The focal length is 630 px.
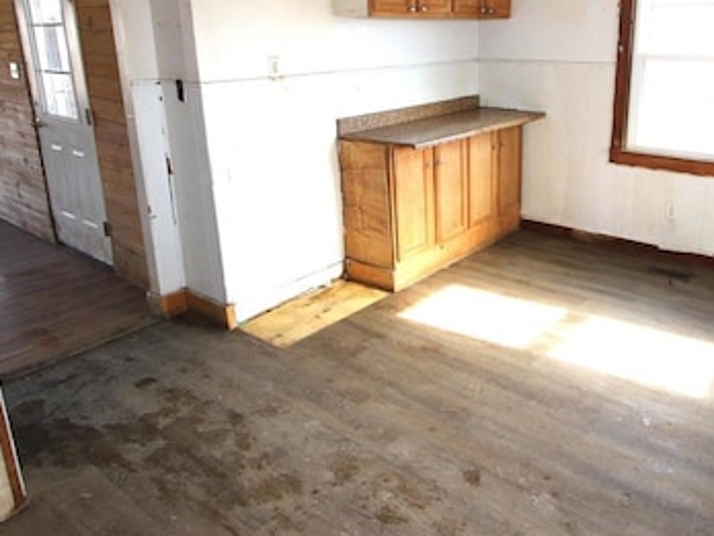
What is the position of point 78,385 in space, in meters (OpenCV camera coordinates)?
(-1.33, 0.55, 3.36)

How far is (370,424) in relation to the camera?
9.39 ft

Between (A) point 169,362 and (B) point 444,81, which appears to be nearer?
(A) point 169,362

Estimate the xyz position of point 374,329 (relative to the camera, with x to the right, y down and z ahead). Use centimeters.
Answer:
(12, 34, 367)

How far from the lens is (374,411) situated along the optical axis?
294cm

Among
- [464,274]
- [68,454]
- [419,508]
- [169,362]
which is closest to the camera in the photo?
[419,508]

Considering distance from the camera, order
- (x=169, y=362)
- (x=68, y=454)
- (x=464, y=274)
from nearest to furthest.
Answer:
(x=68, y=454)
(x=169, y=362)
(x=464, y=274)

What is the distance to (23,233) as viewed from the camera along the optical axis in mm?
5561

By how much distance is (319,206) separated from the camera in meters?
4.12

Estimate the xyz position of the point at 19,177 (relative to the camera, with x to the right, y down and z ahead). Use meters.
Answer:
(-2.67, -0.75, 5.43)

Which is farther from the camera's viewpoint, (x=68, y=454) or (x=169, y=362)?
(x=169, y=362)

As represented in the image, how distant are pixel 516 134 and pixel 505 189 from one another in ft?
1.45

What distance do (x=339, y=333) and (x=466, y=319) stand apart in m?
0.74

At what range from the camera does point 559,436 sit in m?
2.65

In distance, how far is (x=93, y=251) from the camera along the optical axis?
4.85 m

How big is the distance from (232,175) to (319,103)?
75cm

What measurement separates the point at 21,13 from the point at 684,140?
4.61 m

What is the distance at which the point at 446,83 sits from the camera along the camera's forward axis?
15.7 feet

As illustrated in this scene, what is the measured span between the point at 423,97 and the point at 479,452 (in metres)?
2.87

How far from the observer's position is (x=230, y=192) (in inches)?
142

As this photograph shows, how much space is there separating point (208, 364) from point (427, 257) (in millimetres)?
1590

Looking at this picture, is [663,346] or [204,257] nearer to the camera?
[663,346]

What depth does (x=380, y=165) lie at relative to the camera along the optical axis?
3.89m
